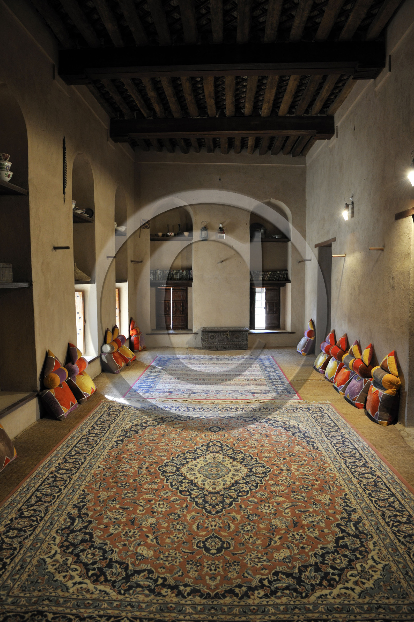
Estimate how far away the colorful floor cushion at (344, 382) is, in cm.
534.7
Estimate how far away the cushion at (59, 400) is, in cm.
442.1
